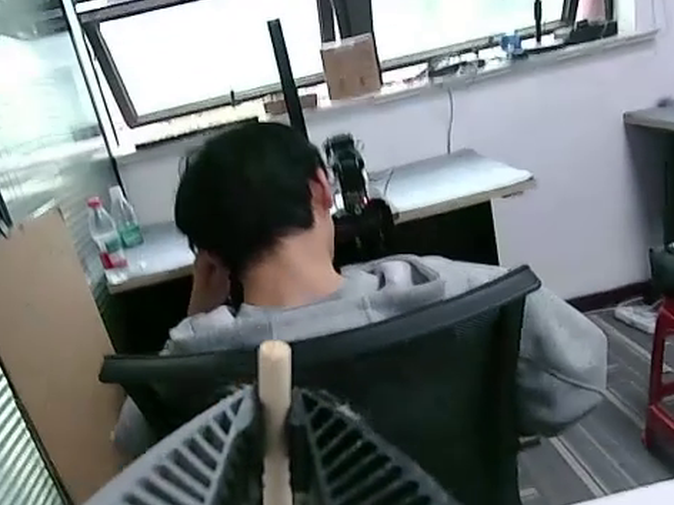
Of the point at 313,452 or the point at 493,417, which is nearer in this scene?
the point at 313,452

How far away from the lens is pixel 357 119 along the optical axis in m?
2.082

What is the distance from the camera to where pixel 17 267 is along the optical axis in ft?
3.382

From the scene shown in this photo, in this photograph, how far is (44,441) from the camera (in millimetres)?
984

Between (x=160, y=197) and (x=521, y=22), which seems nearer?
(x=160, y=197)

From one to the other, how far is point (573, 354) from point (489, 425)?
136 millimetres

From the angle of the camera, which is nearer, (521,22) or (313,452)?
(313,452)

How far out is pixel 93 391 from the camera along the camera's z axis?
1.170 metres

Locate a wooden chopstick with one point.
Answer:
(277, 490)

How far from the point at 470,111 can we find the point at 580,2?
1.731 ft

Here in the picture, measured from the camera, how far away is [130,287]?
57.35 inches

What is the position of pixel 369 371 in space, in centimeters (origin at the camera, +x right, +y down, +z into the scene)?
(3.4, 12.5, 67.3)

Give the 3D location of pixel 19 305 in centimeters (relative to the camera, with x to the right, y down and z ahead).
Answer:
(-50.7, 8.5, 100.6)

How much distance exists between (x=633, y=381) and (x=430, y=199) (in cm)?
84.3

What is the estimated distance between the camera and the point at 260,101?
2037 millimetres

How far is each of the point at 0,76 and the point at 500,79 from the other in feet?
4.752

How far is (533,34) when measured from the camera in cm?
223.1

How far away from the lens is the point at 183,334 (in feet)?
2.279
